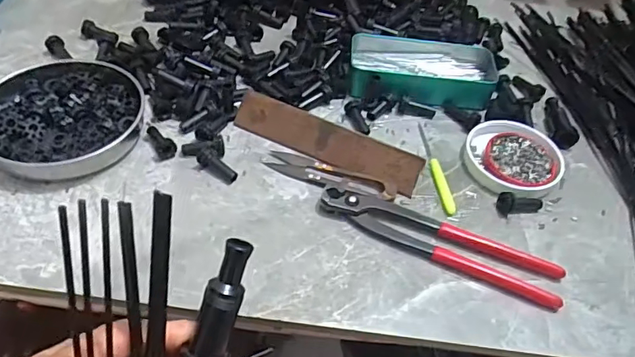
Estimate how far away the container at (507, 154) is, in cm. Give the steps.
Edges: (462, 157), (564, 158)
True span parallel to the image plane ~ 9.7 cm
Apparent span = sqrt((564 - 462)**2 + (158 - 157)**2) = 102 px
Focal length ~ 510 px
Distance from the camera = focal length * true span / apparent span = 510 * 9.7 / 102 = 48.5 cm
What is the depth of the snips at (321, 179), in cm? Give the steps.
Edges: (269, 155), (394, 196)
True span parallel to the image plane ~ 11.6 cm
Apparent span = sqrt((394 - 269)**2 + (196 - 155)**2) = 132 px
Distance from the camera = focal length * true span / apparent span = 510 * 11.6 / 132 = 44.8 cm
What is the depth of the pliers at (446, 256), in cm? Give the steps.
Edges: (324, 190), (562, 306)
True span parallel to the image plane ~ 21.4 cm
Apparent span = sqrt((562 - 324)**2 + (306 - 190)**2) = 265 px
Distance from the camera = focal length * true span / apparent span = 510 * 21.4 / 265 = 41.2 cm
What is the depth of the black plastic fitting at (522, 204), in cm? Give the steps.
Edges: (495, 206), (542, 200)
True span parallel to the image plane ~ 4.1 cm
Apparent span = sqrt((542 - 495)**2 + (206 - 200)**2) = 47 px
Distance from the camera = focal length * true span / apparent span = 510 * 4.1 / 47 = 44.5 cm
